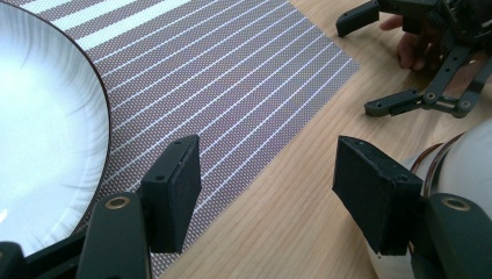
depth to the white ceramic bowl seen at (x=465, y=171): 4.2 inches.
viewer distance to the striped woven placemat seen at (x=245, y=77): 8.3 inches.
